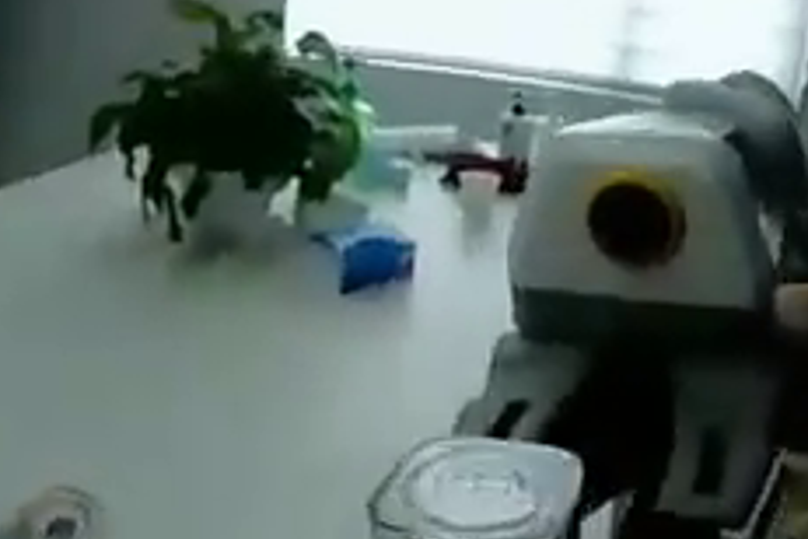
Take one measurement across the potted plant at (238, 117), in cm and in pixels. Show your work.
Actual span: about 29.4 cm
Edge pixels: (168, 221), (285, 50)
Apparent span = sqrt((285 - 168)^2 + (221 - 50)^2) = 207 px
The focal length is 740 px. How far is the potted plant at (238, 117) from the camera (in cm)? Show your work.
Depth = focal length * actual span / apparent span = 740 * 29.4 / 207 = 105.1 cm
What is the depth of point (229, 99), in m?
0.956
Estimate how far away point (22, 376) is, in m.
0.662
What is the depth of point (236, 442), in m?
0.621
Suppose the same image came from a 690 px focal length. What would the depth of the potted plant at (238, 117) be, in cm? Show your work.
Depth = focal length * actual span / apparent span = 690 * 29.4 / 207 = 98.0 cm
